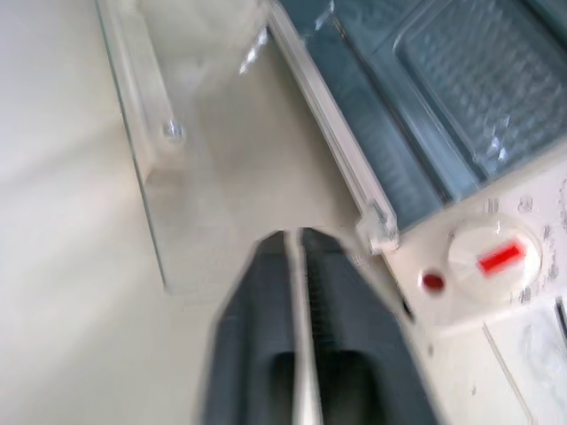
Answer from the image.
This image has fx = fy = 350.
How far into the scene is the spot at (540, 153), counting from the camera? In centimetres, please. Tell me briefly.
The z-distance from the camera to the spot at (540, 153) is 17.8 cm.
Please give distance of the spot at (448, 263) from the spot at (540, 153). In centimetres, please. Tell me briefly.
The distance from the spot at (448, 263) to the spot at (540, 153) is 7.7 cm.
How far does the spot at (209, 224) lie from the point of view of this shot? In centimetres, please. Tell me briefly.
In camera coordinates, the spot at (209, 224) has a depth of 20.9 cm.
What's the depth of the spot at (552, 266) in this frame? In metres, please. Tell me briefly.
Relative to the camera, the spot at (552, 266) sits at a depth of 0.176 m.
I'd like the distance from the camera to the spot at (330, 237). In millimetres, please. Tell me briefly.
The range from the camera to the spot at (330, 237) is 84 mm.
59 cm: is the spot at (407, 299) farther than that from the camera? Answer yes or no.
no
